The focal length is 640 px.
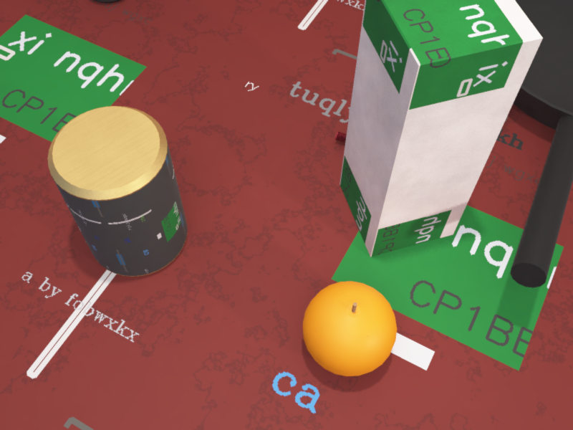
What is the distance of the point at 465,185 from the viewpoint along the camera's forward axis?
431mm

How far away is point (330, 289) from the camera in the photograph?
413mm

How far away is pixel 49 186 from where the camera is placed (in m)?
0.512

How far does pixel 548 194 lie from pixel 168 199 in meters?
0.258

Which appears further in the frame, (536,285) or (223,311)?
(223,311)

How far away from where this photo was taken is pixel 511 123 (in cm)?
55.1

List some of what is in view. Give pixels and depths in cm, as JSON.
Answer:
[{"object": "box", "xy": [428, 112], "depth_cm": 34.7}, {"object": "can", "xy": [120, 188], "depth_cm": 38.0}]

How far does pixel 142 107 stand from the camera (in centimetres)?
55.8

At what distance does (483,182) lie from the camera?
51.8cm

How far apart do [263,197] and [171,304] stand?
0.114 m

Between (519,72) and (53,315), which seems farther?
(53,315)

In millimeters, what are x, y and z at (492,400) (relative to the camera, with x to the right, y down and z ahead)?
(137, 123, 424)

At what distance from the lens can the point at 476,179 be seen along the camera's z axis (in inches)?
16.84

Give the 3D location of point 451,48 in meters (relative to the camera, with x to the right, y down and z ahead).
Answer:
(0.082, -0.083, 0.317)

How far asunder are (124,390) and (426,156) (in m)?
0.249

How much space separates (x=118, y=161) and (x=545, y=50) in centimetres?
41.8

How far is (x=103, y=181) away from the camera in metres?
0.381

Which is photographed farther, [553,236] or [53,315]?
[53,315]
